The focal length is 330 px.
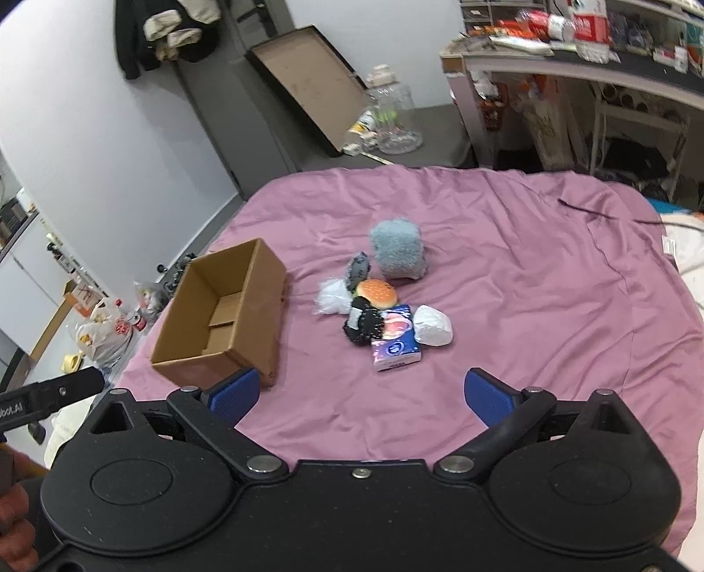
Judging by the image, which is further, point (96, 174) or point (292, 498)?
point (96, 174)

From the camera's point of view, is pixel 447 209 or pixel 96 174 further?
pixel 96 174

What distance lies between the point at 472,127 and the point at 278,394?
66.7cm

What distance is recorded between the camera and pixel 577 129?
64.7cm

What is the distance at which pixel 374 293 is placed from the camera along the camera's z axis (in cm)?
40.7

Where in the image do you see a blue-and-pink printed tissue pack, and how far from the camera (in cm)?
[396, 346], 35.2 cm

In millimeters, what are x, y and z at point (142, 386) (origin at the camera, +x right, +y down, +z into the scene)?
(-386, 170, 469)

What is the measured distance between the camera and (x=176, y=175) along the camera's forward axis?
1394 mm

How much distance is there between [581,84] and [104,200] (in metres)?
1.795

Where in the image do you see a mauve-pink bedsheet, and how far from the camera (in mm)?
(506, 273), 388 mm

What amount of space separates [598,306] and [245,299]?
0.430m

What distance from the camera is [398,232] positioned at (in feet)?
1.356

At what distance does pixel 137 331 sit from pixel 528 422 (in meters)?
1.675

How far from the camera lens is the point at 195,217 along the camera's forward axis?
1.553m

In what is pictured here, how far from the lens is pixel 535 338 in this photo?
32.9cm

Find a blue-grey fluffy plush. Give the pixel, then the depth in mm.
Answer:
(397, 255), 406 mm

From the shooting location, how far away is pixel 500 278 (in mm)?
386

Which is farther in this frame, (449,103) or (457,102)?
(449,103)

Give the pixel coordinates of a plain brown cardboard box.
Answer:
(229, 317)

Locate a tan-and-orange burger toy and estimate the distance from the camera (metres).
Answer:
[377,296], 0.404 metres

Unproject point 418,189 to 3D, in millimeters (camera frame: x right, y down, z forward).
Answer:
(102, -178, 564)

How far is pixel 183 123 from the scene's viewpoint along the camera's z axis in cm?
134.1
